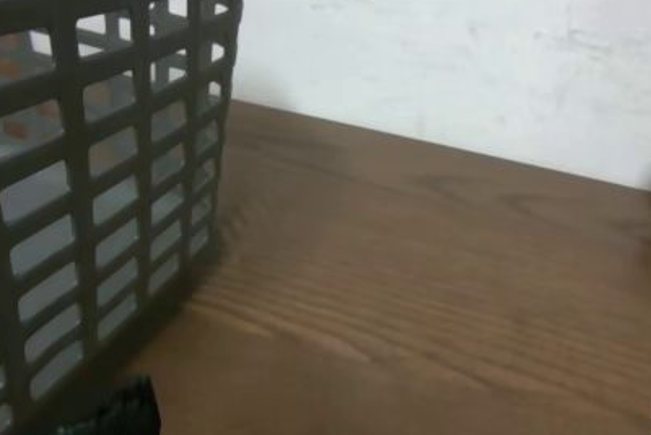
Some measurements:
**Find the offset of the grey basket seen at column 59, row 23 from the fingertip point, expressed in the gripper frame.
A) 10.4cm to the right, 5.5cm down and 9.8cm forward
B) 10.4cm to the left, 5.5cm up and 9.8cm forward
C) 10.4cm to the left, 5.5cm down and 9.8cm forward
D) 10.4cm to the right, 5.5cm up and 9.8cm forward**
B

